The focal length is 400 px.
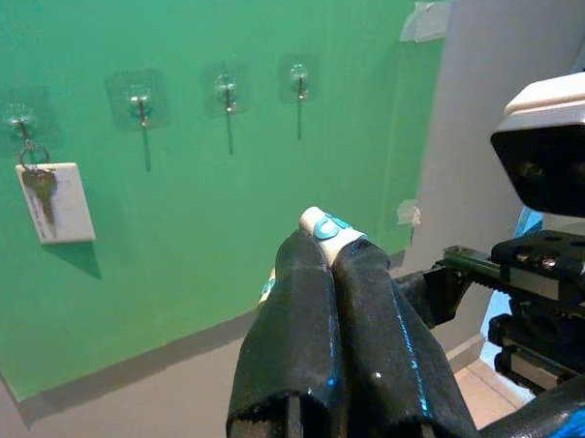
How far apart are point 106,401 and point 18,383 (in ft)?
0.400

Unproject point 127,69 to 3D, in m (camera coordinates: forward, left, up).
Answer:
(0.361, 0.151, 0.137)

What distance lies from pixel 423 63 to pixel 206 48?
32.1 cm

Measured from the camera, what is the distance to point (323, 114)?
50.1 cm

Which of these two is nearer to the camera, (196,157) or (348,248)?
(348,248)

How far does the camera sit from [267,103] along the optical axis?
17.83 inches

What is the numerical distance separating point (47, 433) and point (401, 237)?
59.5cm

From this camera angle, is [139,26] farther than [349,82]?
No

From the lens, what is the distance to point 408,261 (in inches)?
30.02

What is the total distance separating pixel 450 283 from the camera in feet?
0.539

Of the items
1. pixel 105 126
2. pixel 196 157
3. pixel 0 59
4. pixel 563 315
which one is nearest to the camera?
pixel 563 315

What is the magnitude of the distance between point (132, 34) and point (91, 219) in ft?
0.595

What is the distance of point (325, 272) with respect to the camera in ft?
0.264

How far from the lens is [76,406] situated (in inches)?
19.60

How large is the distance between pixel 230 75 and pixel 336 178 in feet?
0.699

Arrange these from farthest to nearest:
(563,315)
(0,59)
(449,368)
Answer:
(0,59), (563,315), (449,368)

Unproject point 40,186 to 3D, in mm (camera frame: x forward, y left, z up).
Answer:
(350, 224, 29)

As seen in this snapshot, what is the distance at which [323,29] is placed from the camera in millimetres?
451

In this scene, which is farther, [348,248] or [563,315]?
[563,315]

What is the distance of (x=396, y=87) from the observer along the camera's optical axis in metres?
0.549

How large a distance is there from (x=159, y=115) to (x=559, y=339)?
36.9 cm

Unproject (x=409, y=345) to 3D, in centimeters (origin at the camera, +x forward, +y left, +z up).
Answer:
(6.2, -1.8, -2.0)

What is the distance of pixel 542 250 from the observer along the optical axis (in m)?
0.138
